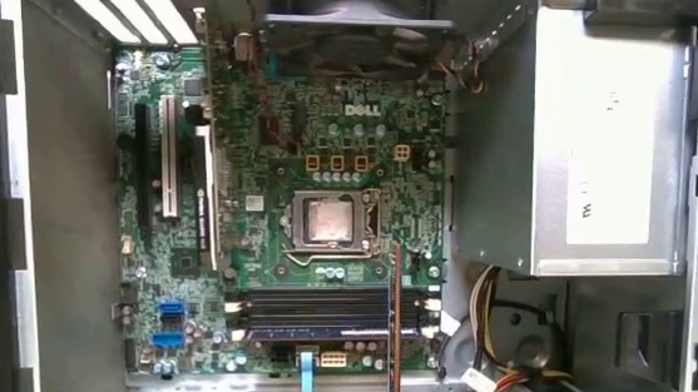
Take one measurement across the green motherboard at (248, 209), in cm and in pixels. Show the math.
Physical span ≈ 24.3 cm
Endpoints: (120, 209), (442, 209)
Span in pixels = 442 − 120 = 322 px
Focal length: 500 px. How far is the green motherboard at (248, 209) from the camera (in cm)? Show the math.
Distance = focal length × physical span ÷ span in pixels = 500 × 24.3 ÷ 322 = 37.7 cm
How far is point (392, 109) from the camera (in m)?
0.375
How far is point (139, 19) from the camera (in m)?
0.312
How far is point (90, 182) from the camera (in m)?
0.329
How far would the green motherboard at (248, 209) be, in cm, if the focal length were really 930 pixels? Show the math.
Distance = focal length × physical span ÷ span in pixels = 930 × 24.3 ÷ 322 = 70.2 cm
